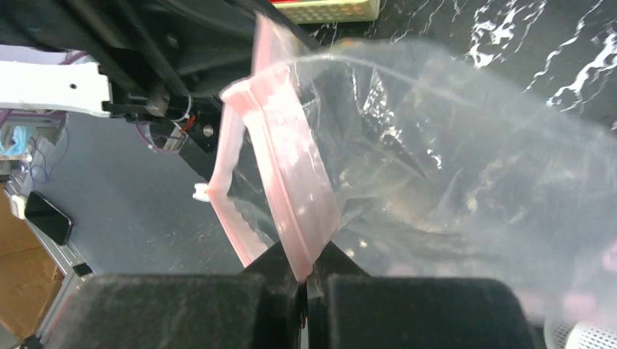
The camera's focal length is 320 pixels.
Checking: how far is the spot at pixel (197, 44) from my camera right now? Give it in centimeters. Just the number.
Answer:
16.4
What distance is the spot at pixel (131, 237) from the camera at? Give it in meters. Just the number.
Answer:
0.640
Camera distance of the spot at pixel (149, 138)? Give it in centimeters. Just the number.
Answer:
59.2
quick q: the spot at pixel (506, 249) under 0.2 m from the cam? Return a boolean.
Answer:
false
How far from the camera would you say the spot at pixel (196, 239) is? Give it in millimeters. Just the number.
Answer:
571
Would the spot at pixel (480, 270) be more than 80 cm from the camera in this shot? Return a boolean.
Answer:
false
